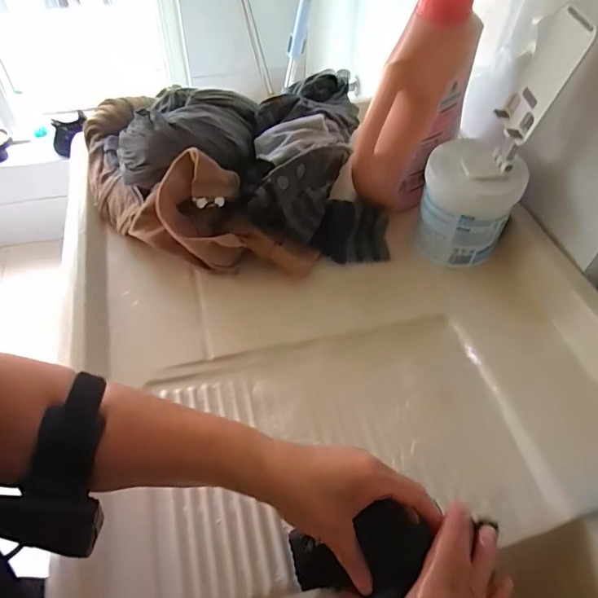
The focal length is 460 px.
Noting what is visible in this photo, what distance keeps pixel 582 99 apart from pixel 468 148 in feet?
0.40

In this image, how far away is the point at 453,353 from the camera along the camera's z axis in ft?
1.72

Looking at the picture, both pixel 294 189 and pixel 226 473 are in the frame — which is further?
pixel 294 189

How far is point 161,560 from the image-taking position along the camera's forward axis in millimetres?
379

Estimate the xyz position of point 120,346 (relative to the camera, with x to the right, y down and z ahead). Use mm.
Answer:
(-211, 57, 549)

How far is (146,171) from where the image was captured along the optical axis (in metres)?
0.57

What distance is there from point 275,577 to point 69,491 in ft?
0.63

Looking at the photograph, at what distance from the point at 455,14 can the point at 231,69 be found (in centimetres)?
147.3

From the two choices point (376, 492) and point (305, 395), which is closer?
point (376, 492)

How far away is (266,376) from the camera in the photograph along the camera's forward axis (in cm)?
50.7

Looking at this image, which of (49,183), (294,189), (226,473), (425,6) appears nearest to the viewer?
(226,473)

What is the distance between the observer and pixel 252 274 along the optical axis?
0.59 metres

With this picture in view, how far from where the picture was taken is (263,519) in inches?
16.41

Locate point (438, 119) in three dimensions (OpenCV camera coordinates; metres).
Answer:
(0.172, -0.221, 0.568)

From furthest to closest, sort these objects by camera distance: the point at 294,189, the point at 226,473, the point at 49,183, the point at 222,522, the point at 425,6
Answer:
the point at 49,183 > the point at 294,189 > the point at 425,6 > the point at 222,522 > the point at 226,473

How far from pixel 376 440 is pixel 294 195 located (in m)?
0.30

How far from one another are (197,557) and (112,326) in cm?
27.8

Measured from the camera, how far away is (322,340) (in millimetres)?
538

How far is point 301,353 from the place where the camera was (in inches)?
20.74

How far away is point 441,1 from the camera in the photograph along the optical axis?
18.43 inches

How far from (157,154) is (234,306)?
208mm

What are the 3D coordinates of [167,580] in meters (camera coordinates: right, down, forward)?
(-0.106, 0.227, 0.372)

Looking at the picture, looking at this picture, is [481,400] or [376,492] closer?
[376,492]
